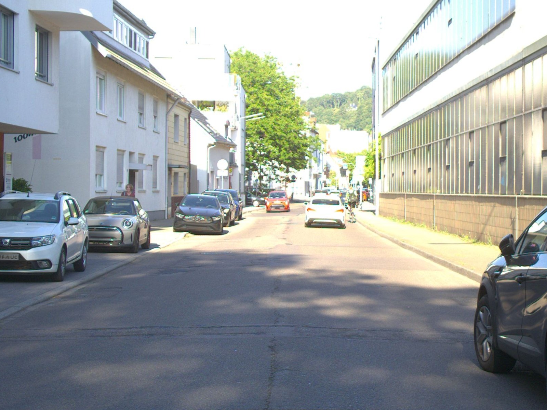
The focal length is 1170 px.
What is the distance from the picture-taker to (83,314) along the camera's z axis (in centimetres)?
1493

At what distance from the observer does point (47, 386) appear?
9391mm

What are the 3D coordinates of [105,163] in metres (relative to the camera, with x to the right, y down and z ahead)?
(-5.89, -1.44, 41.10)

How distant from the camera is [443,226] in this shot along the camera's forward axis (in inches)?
1674

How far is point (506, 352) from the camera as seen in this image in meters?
9.88

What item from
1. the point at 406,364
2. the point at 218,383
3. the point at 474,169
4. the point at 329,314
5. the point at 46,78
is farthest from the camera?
the point at 474,169

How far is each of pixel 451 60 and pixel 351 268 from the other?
66.6 ft

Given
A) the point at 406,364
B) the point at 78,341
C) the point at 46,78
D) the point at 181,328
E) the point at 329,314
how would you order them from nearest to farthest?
the point at 406,364 → the point at 78,341 → the point at 181,328 → the point at 329,314 → the point at 46,78

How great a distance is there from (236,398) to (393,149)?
5822 cm

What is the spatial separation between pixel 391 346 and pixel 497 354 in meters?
1.87

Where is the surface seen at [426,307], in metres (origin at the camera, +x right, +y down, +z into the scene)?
(2.12, 1.41, 16.14)

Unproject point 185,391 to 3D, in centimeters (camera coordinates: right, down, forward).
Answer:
(-68, 142, 899)

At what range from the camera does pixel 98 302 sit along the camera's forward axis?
1669cm

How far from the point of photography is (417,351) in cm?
1151

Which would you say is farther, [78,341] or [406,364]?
[78,341]

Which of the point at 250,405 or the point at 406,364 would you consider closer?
the point at 250,405

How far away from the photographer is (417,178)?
2101 inches

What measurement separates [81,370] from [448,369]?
10.6 ft

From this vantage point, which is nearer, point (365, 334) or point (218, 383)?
point (218, 383)

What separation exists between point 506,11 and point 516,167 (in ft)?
15.1

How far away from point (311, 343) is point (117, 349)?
193cm

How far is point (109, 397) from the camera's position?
28.9ft

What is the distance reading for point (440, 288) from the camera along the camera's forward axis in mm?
19376
